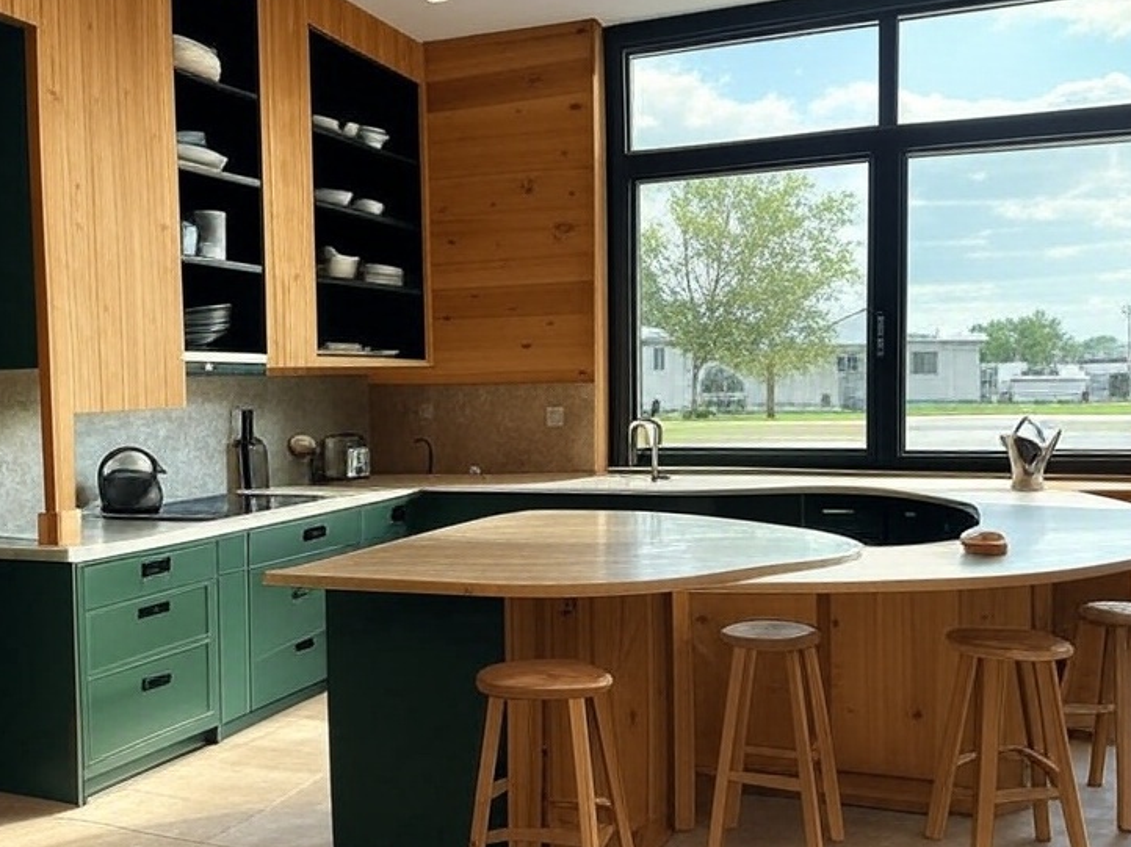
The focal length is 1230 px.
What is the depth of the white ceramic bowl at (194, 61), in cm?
453.5
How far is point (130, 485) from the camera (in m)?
4.516
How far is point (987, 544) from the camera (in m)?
3.322
